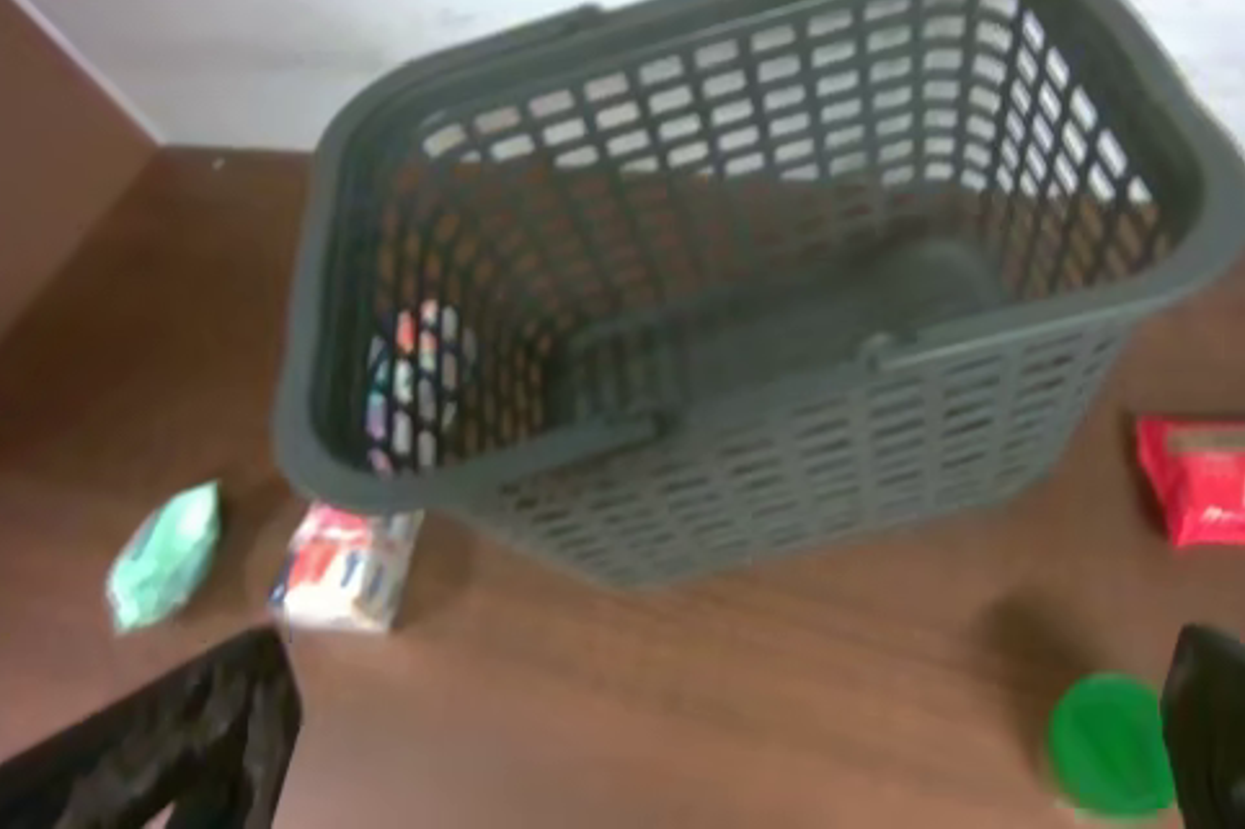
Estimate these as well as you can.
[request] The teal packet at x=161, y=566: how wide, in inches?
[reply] approx. 2.5 inches
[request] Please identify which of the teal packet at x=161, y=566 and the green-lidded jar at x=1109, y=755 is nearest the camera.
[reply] the green-lidded jar
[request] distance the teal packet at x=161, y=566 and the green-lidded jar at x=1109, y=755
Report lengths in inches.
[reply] approx. 26.1 inches
